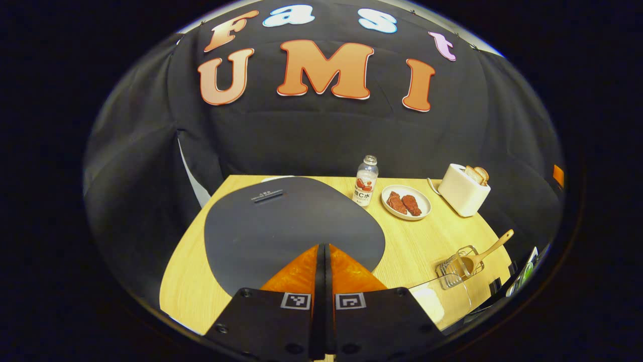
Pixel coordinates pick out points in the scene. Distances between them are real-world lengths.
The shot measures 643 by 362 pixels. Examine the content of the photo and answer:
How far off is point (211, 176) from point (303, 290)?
1070mm

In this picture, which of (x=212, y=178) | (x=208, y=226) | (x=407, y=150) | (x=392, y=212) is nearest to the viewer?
(x=208, y=226)

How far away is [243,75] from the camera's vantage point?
0.467 meters

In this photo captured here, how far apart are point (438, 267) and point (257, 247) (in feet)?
1.368

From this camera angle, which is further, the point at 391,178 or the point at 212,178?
the point at 212,178

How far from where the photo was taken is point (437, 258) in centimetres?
31.1

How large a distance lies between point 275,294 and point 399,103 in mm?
734

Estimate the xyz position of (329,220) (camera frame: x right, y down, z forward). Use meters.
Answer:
(0.011, 0.053, 0.196)

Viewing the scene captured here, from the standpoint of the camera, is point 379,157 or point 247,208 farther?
point 379,157

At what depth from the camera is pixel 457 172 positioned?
47.9 cm

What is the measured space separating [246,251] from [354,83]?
2.152 feet

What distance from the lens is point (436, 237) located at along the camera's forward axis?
1.257 feet

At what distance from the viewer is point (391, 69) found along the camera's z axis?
44.2 cm

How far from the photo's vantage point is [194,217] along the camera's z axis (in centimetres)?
81.7

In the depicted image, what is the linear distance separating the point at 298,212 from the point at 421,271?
358 mm

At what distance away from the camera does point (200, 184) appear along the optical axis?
86.1cm

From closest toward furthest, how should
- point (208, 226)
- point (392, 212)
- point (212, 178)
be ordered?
1. point (208, 226)
2. point (392, 212)
3. point (212, 178)

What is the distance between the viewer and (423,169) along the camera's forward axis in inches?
28.19

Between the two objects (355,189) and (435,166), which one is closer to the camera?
(355,189)

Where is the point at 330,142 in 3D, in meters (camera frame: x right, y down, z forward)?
(0.040, -0.194, 0.659)

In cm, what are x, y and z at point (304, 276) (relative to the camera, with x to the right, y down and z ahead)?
(-1.1, 7.1, 9.0)

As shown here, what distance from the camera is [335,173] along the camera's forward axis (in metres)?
0.754

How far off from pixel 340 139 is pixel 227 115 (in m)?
0.542
